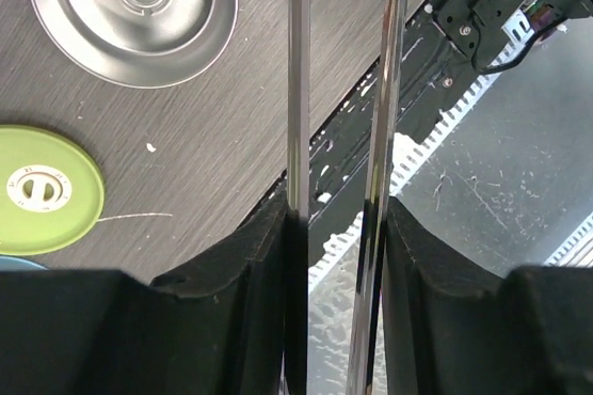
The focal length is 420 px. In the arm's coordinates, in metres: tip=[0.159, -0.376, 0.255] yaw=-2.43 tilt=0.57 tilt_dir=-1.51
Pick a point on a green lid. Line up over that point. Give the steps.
Green lid: at (51, 188)
Where the gripper would land: (232, 59)
Error right in the image: about -0.153 m
Error up in the image: about -0.089 m
Image right, in the arm's axes = (cos(yaw), sin(yaw)) = (cos(-2.43), sin(-2.43)) = (-0.757, -0.653)
Image up, in the arm's axes = (-sin(yaw), cos(yaw)) = (0.653, -0.757)
Move = error right * image right + error up * image up = -0.153 * (-0.757, -0.653) + (-0.089) * (0.653, -0.757) = (0.058, 0.167) m
Target = tip + move = (0.159, -0.376) + (0.058, 0.167) = (0.217, -0.209) m
Distance to move = sqrt(0.058^2 + 0.167^2) = 0.177 m
Lined up to begin with (within 0.02 m)? 0.177 >= 0.02, so no
